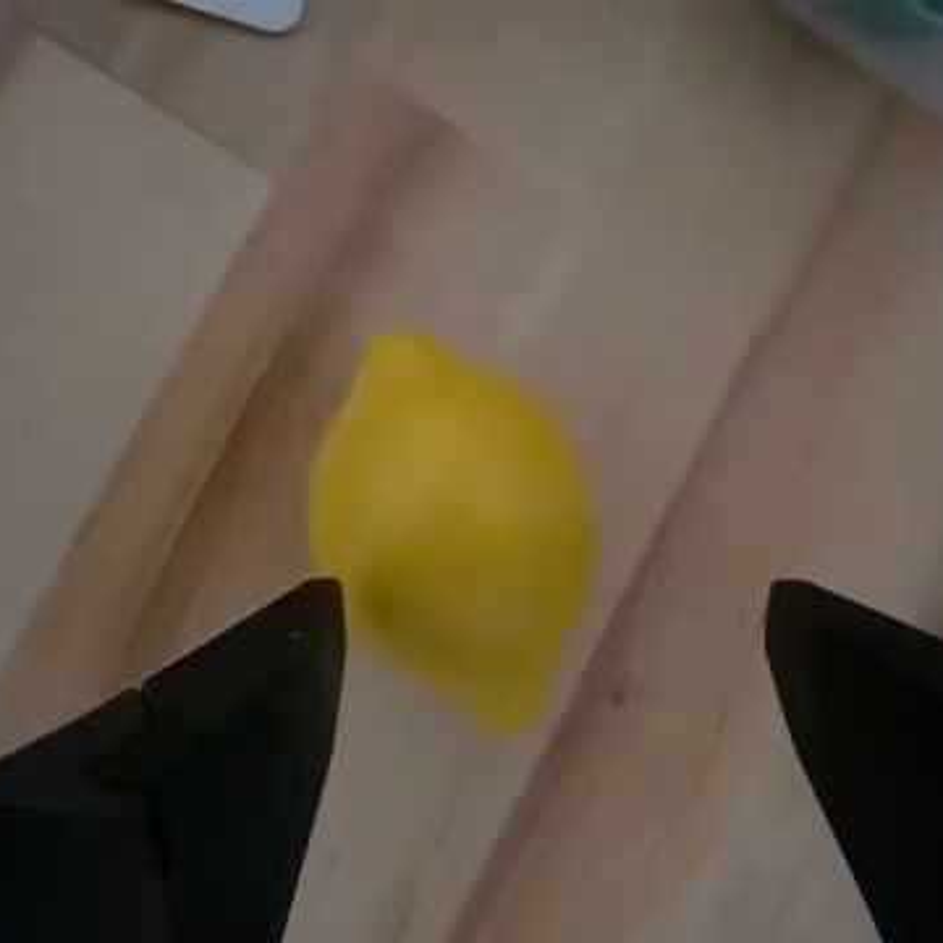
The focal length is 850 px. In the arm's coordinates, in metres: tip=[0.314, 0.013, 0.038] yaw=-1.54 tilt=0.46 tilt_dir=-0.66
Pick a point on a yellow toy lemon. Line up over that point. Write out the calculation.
Yellow toy lemon: at (451, 506)
Where the gripper would land: (470, 589)
Gap right in the image: about -0.004 m
Gap up in the image: about 0.014 m
Image right, in the arm's axes = (cos(yaw), sin(yaw)) = (cos(-1.54), sin(-1.54)) = (0.031, -1.000)
Image up, in the arm's axes = (-sin(yaw), cos(yaw)) = (1.000, 0.031)
Move = gap right * image right + gap up * image up = -0.004 * (0.031, -1.000) + 0.014 * (1.000, 0.031) = (0.014, 0.004) m
New position = tip + move = (0.314, 0.013) + (0.014, 0.004) = (0.328, 0.017) m
Length of the move = sqrt(0.014^2 + 0.004^2) = 0.015 m
Lined up already (within 0.02 m)? 0.015 < 0.02, so yes
